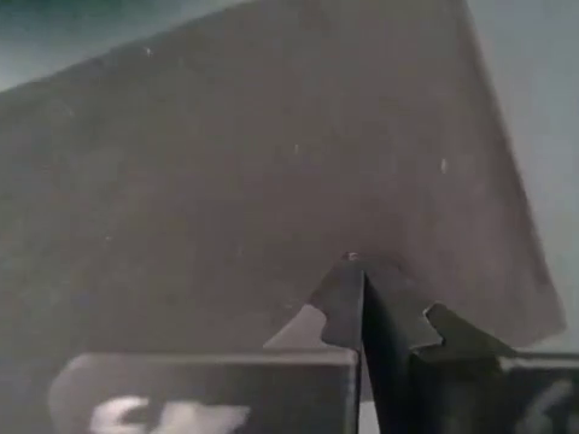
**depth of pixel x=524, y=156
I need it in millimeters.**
Around 115 millimeters.

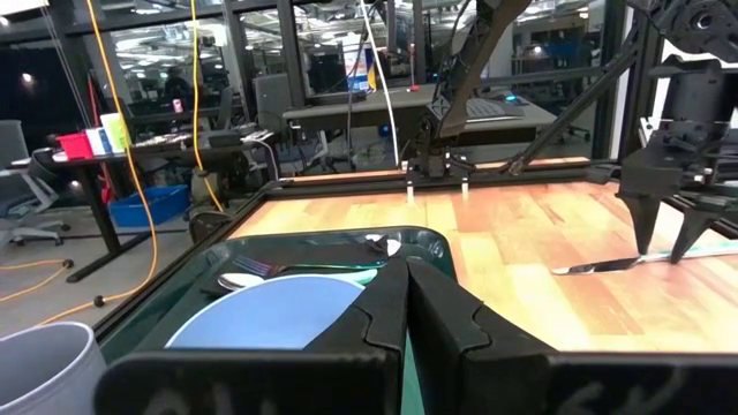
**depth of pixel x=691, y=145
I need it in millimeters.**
Around 371 millimeters.

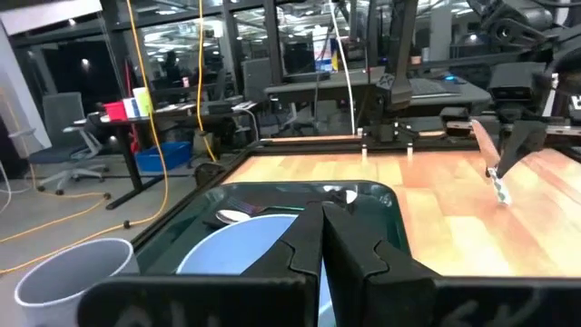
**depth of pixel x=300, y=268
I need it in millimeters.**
Around 61 millimeters.

